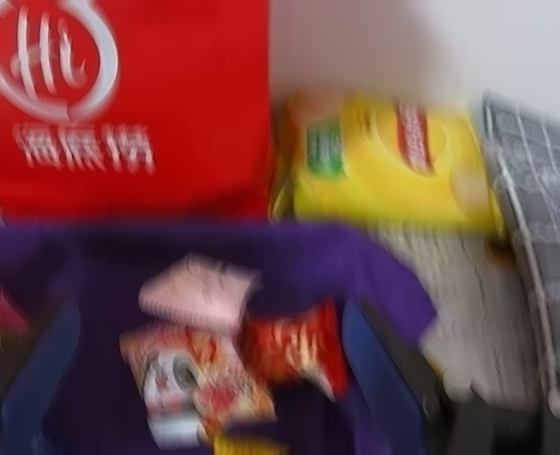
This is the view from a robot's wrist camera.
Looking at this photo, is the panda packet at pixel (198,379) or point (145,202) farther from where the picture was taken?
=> Looks like point (145,202).
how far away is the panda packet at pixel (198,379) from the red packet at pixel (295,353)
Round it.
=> My estimate is 2in.
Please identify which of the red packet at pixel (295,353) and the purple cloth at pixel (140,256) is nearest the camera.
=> That's the red packet.
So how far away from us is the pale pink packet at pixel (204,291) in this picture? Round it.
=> Its depth is about 8in.
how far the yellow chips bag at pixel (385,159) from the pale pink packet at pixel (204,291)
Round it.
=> 6in or so.
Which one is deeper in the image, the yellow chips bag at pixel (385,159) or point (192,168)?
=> The yellow chips bag at pixel (385,159) is farther.
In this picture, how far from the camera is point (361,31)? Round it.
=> I'd estimate 11in.
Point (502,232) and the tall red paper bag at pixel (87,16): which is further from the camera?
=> Point (502,232) is the farther one.
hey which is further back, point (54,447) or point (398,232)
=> I'd go with point (398,232).
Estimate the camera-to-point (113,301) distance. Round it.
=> I'd say 10in.
